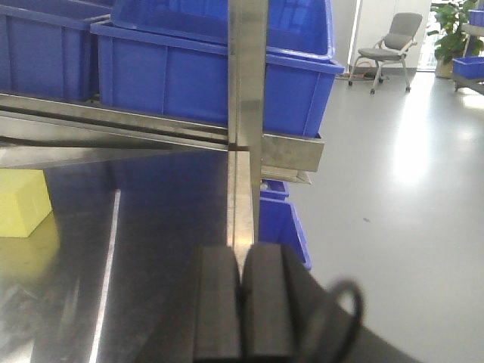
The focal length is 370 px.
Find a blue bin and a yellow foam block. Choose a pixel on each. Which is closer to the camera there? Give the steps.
Blue bin: at (48, 45), depth ≈ 70.7 cm
Yellow foam block: at (26, 206), depth ≈ 42.2 cm
Depths: 42.2 < 70.7
Closer to the camera: yellow foam block
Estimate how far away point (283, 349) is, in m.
0.077
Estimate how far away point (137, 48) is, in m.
0.693
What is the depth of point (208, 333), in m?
0.079
